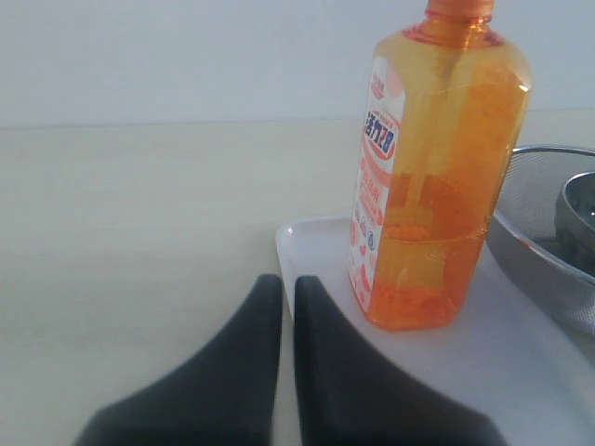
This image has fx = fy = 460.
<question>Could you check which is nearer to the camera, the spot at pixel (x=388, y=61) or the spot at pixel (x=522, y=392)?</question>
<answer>the spot at pixel (x=388, y=61)</answer>
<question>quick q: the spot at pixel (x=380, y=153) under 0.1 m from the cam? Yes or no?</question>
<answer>no</answer>
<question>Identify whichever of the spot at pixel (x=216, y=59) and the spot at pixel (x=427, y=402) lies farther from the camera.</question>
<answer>the spot at pixel (x=216, y=59)</answer>
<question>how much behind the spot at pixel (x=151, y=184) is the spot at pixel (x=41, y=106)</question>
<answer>approximately 0.117 m</answer>
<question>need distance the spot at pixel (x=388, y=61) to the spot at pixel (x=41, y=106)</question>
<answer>approximately 0.562 m</answer>
